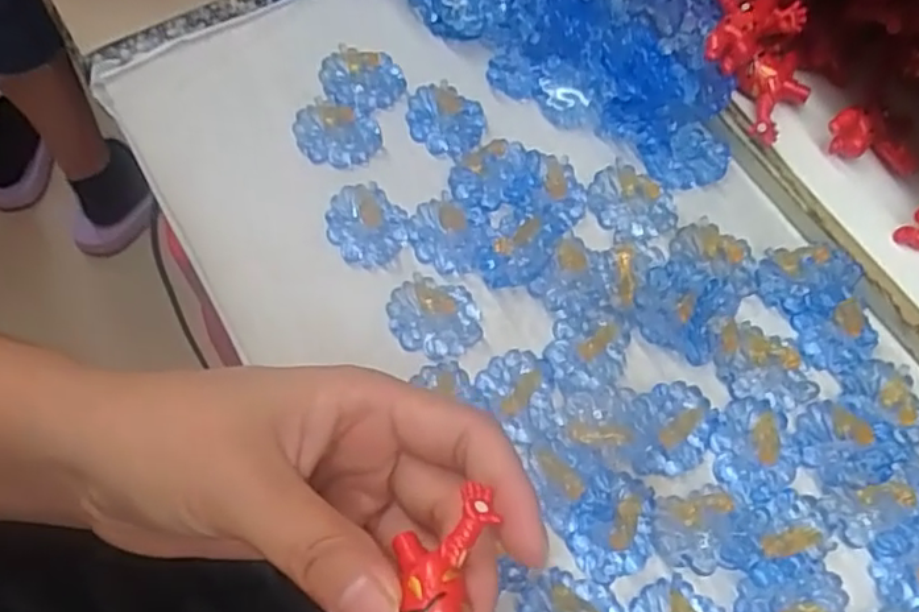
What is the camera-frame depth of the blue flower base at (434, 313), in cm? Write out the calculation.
Edges: (387, 316), (480, 316)
Physical span across the view ≈ 3.6 cm
Span in pixels = 480 - 387 = 93 px
Focal length ≈ 750 px
Distance = focal length · physical span / span in pixels = 750 · 3.6 / 93 = 29.0 cm
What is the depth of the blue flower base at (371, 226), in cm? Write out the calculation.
Edges: (366, 184), (366, 268)
Physical span across the view ≈ 3.4 cm
Span in pixels = 268 - 184 = 84 px
Distance = focal length · physical span / span in pixels = 750 · 3.4 / 84 = 30.4 cm
